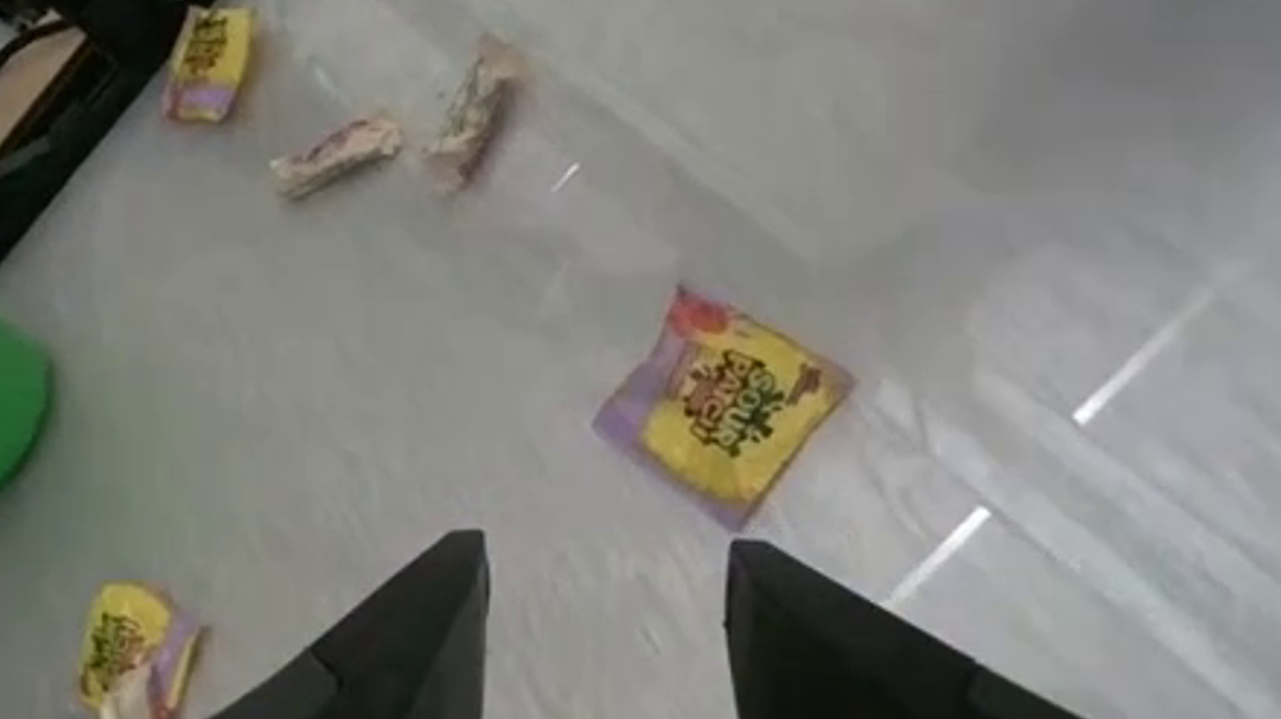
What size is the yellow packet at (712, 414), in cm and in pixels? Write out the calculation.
Actual size: about 7.2 cm
Edges: (670, 478), (771, 328)
Size in the image = sqrt((771 - 670)^2 + (478 - 328)^2) = 181 px
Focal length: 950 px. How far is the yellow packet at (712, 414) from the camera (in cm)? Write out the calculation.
Depth = focal length * actual size / size in the image = 950 * 7.2 / 181 = 37.8 cm
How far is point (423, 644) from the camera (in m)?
0.075
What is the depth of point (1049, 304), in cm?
33.5
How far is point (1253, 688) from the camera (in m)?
0.277
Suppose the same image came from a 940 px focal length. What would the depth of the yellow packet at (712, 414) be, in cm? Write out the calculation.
Depth = focal length * actual size / size in the image = 940 * 7.2 / 181 = 37.4 cm
